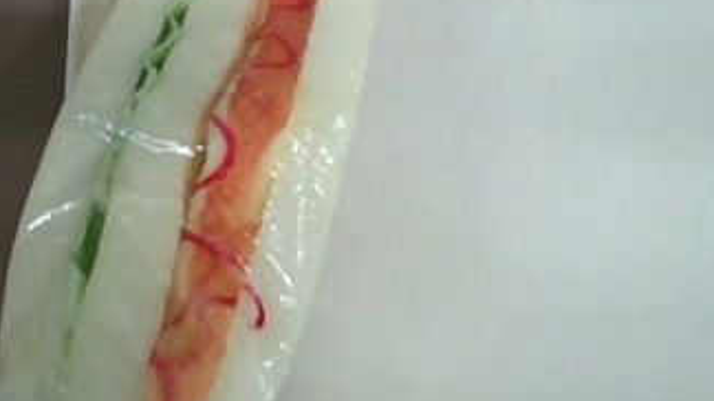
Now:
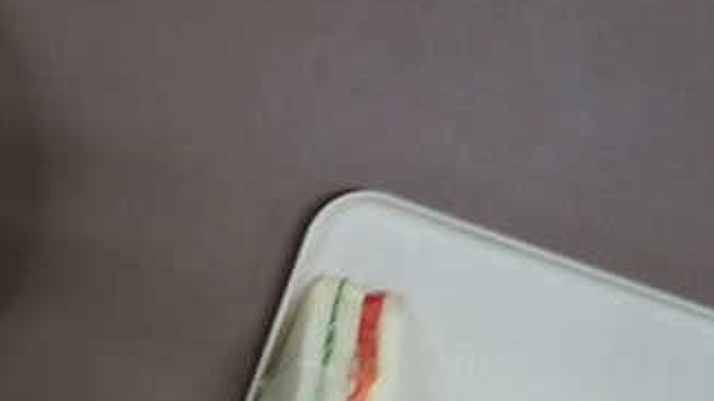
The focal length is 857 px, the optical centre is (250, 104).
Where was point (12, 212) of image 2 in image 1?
out of view
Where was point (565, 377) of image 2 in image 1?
out of view
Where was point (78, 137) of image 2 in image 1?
out of view
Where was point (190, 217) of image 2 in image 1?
out of view
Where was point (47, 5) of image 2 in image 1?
out of view
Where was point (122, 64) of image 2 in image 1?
out of view
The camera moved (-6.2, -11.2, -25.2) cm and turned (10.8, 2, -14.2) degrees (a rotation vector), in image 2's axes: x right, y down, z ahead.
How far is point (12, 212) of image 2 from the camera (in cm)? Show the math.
Same point in image 1: out of view, so can't triangulate
Depth ≈ 45.7 cm
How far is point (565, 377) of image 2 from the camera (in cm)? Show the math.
Same point in image 1: out of view, so can't triangulate
Depth ≈ 47.3 cm
